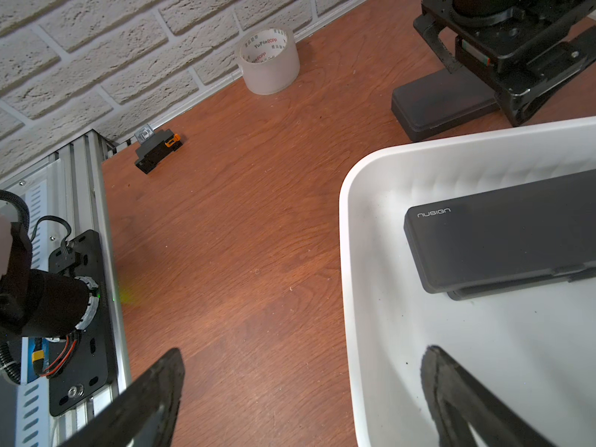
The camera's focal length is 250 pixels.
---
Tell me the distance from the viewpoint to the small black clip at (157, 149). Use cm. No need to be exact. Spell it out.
thirty-nine centimetres
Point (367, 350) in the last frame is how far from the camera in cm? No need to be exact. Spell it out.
nineteen centimetres
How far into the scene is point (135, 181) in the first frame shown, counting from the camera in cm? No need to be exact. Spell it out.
forty centimetres
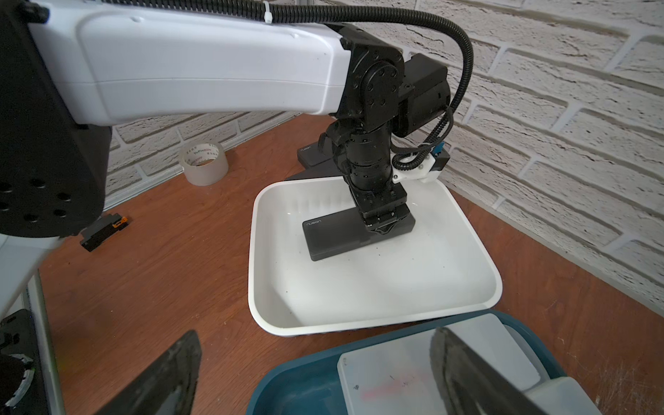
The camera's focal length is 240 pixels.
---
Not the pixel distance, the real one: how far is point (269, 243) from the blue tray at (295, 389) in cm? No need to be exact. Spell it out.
twenty centimetres
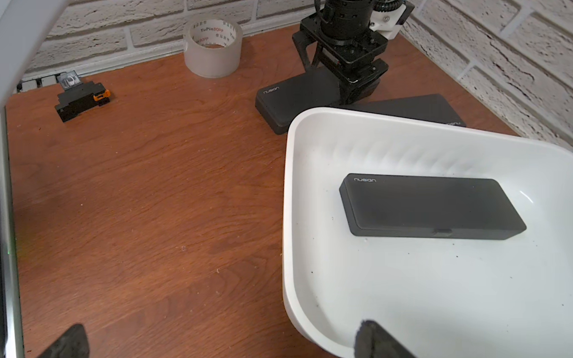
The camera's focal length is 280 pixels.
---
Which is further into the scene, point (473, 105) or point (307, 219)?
point (473, 105)
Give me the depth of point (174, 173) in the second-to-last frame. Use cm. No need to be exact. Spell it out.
sixty-one centimetres
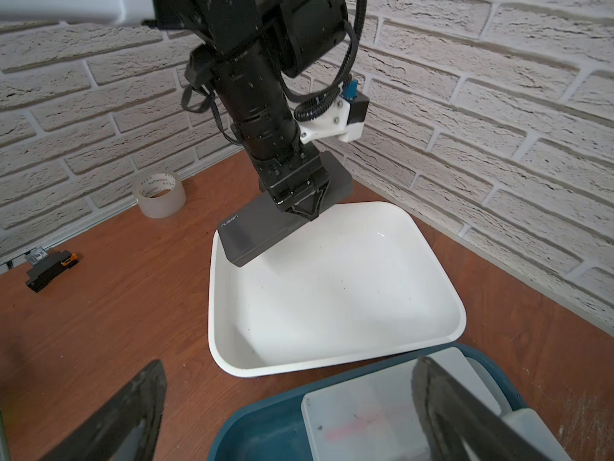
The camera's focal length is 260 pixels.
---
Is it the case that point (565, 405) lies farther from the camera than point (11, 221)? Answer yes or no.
no
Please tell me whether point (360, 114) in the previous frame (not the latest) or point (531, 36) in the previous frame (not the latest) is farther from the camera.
point (531, 36) in the previous frame (not the latest)
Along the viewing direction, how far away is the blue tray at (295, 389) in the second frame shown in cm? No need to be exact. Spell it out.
thirty centimetres
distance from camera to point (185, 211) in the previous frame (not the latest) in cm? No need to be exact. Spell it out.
thirty-three centimetres
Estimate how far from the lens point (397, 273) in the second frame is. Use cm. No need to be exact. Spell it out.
forty-one centimetres
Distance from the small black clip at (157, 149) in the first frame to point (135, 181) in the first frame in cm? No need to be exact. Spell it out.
six centimetres
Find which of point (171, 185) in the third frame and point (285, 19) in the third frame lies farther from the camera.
point (285, 19) in the third frame
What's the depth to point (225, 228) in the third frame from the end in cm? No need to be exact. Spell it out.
forty-six centimetres
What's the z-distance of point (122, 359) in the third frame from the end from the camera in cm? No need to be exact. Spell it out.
thirty-two centimetres
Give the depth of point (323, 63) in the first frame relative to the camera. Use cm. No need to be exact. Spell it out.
forty-one centimetres
